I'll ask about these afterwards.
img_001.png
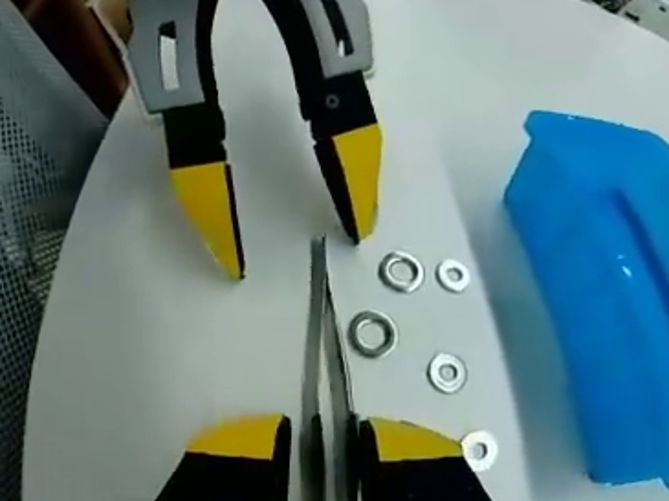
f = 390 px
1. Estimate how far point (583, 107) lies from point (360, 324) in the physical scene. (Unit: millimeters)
286 mm
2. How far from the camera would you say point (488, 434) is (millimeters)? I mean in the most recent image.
127 mm
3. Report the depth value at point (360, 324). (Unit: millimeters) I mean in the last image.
148 mm
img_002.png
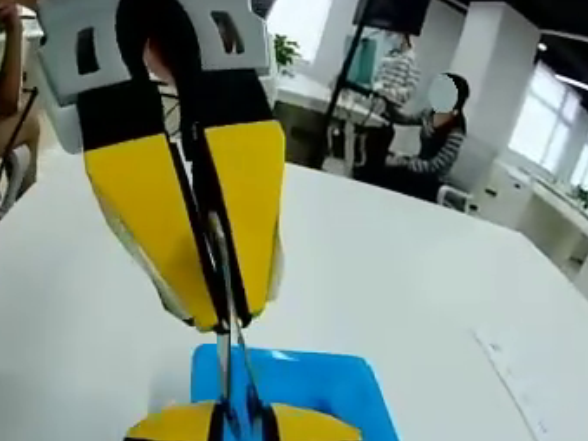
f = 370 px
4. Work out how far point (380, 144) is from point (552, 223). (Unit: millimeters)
1803 mm
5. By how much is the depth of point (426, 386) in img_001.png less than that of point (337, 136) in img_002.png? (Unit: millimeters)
2295 mm
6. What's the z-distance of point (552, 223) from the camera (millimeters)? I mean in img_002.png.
2678 mm
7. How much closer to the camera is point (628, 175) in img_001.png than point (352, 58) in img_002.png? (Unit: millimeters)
1586 mm
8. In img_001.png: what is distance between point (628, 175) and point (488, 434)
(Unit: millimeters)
184 mm
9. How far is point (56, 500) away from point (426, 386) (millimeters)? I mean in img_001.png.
151 mm
